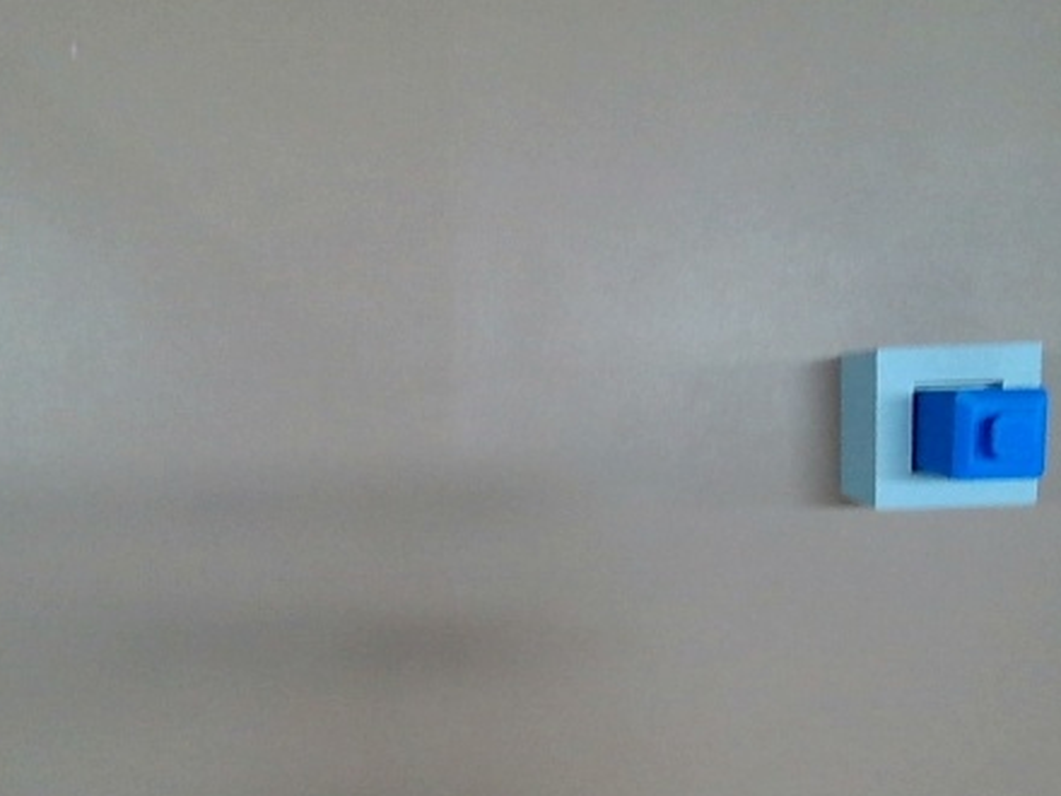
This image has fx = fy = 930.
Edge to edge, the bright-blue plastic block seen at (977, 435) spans 0.045 m.
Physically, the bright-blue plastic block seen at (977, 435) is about 0.065 m in length.
